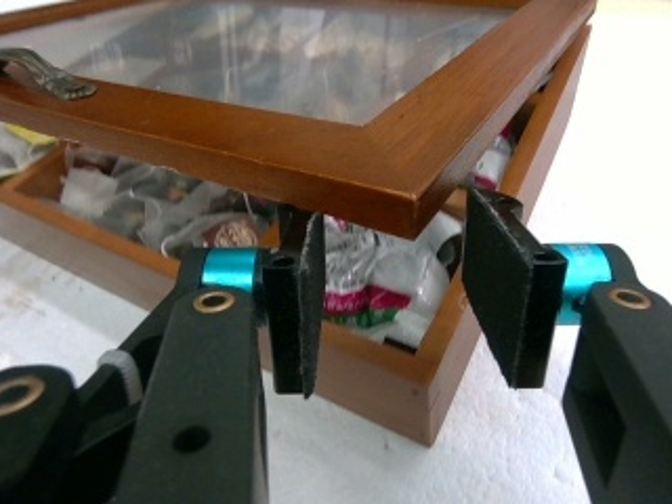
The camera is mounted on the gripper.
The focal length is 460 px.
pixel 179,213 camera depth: 7 inches
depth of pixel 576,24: 7 inches
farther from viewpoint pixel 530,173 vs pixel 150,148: Pixel 530,173
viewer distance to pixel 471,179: 6 inches
